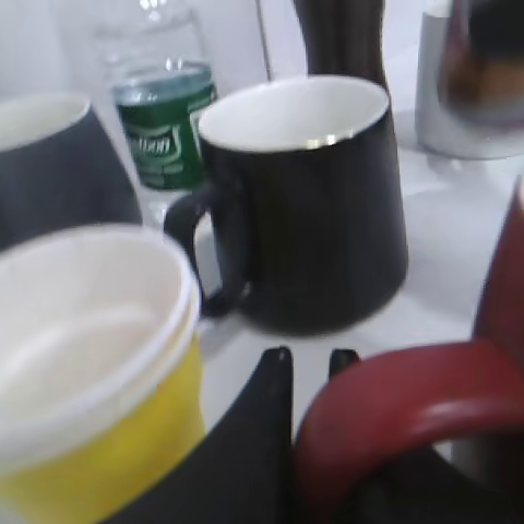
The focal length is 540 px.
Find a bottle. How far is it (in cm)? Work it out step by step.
Position in the image: (147, 40)
Edges: (119, 113), (214, 87)
Size in pixels = √((214 - 119)² + (113 - 87)²) = 98 px
True size ≈ 5.2 cm
Depth = focal length · true size / size in pixels = 540 · 5.2 / 98 = 28.7 cm
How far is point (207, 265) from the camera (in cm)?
27.9
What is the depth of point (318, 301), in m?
0.22
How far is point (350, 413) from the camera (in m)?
0.07
